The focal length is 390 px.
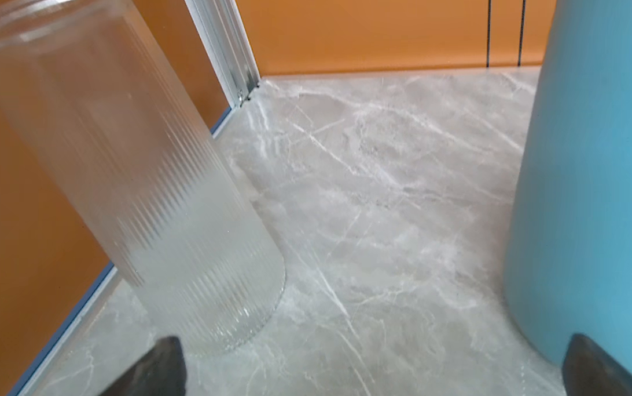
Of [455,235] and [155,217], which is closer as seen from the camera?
[155,217]

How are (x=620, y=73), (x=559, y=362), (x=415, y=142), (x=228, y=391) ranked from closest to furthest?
1. (x=620, y=73)
2. (x=559, y=362)
3. (x=228, y=391)
4. (x=415, y=142)

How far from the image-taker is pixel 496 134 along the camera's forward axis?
0.342 meters

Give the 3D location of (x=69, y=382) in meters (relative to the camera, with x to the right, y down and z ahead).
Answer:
(-0.154, 0.107, 0.299)

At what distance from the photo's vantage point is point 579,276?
165 mm

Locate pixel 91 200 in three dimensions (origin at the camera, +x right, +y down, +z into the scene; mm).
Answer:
(-101, -1, 200)

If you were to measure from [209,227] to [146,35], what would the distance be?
0.327 feet

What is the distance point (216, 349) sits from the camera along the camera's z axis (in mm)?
279

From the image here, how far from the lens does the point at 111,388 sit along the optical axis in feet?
0.289

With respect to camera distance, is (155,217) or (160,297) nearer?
(155,217)

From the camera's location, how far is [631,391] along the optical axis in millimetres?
72

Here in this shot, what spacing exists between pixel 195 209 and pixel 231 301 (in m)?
0.067

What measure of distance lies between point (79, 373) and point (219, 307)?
0.111 m

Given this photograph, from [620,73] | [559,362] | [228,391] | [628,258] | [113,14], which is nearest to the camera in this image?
[620,73]

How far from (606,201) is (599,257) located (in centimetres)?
2.9

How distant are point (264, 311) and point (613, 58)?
9.57 inches

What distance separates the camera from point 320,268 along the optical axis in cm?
30.1

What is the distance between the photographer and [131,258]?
22.6cm

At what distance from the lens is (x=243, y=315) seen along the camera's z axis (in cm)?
27.3

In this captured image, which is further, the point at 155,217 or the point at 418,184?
the point at 418,184

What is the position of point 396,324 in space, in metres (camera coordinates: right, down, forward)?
(0.053, 0.073, 0.256)

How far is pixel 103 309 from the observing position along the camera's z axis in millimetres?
331

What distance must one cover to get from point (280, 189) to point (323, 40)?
0.232 meters
